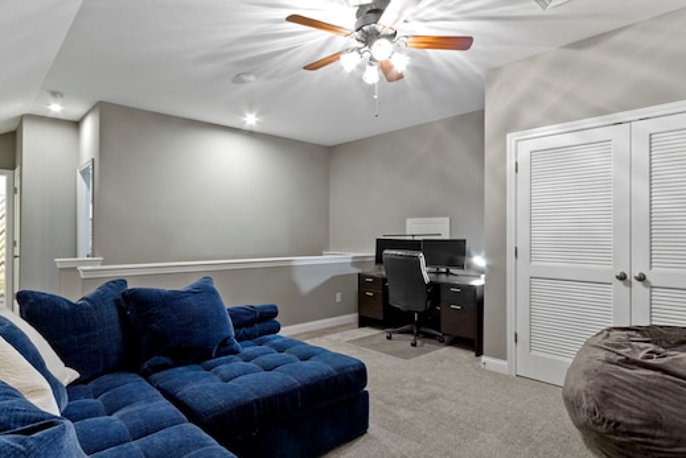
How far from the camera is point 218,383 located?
202 cm

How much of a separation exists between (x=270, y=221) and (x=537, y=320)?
3695mm

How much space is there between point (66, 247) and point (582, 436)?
5.57 metres

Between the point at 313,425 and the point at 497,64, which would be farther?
the point at 497,64

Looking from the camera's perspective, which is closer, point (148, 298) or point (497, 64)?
point (148, 298)

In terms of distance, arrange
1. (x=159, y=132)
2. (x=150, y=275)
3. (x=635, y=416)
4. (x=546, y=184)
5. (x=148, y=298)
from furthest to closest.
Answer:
(x=159, y=132) > (x=150, y=275) > (x=546, y=184) > (x=148, y=298) > (x=635, y=416)

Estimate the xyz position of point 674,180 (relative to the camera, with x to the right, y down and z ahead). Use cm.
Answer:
(217, -32, 257)

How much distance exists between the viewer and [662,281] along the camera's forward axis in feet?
8.59

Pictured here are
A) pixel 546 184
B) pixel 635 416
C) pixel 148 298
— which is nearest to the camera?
pixel 635 416

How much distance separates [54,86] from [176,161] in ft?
4.36

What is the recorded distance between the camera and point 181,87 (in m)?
3.82

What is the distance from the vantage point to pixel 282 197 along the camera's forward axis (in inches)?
229

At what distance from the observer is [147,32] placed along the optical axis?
2.75m

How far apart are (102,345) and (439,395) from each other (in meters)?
2.22

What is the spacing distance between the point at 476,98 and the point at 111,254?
4.17m

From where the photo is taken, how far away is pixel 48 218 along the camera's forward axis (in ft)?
15.9

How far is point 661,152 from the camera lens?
2.61m

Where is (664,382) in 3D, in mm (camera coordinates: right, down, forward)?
(1510, 721, 1852)

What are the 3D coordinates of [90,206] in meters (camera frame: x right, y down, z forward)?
(-2.92, -0.26, 4.68)

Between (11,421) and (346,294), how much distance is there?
4.59 m

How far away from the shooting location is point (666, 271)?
8.54 feet

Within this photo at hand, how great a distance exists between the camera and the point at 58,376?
187 cm

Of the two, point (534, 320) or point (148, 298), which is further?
point (534, 320)
